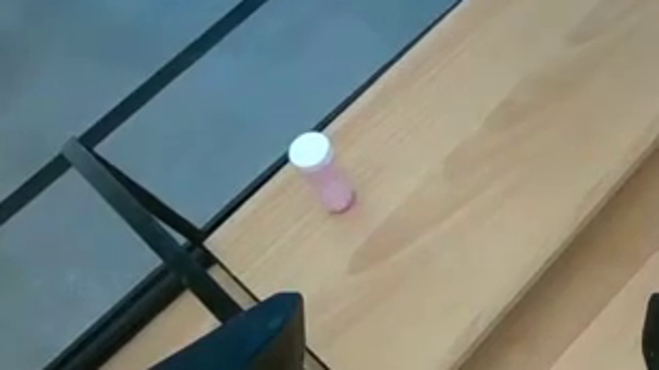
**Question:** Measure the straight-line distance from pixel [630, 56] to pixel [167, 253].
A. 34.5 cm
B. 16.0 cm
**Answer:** A

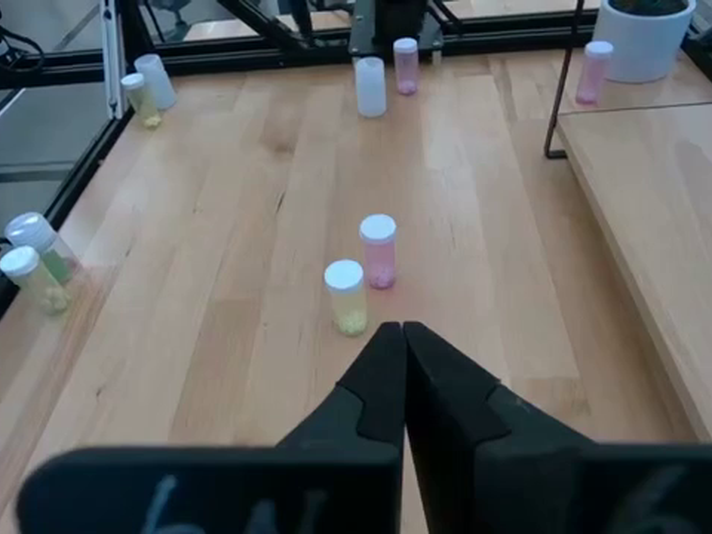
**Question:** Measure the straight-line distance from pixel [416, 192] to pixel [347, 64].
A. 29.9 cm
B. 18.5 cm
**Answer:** A

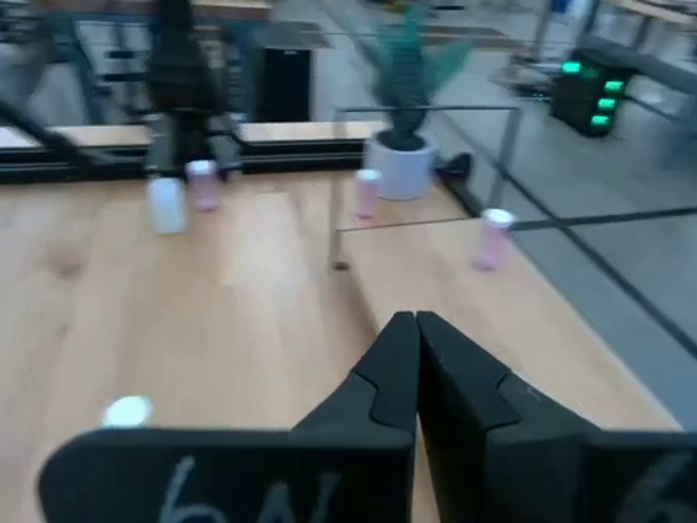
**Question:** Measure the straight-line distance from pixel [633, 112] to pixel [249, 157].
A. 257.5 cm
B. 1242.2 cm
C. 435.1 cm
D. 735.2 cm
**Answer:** C

